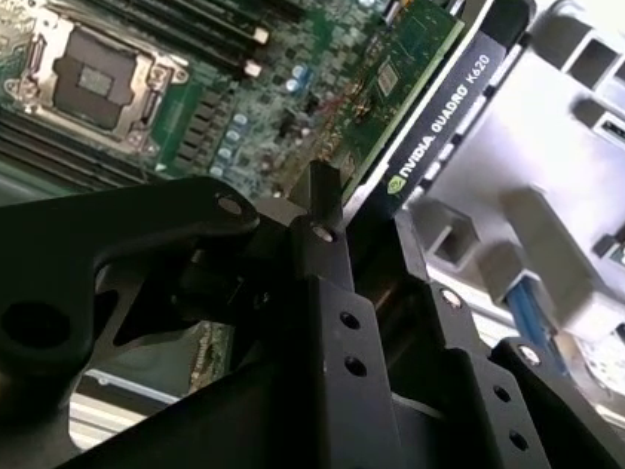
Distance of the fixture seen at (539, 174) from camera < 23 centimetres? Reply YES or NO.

NO

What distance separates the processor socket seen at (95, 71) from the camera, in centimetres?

approx. 36.8 centimetres

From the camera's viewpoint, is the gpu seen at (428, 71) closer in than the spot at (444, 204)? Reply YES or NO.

YES

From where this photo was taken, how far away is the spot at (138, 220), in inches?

approx. 3.6 inches

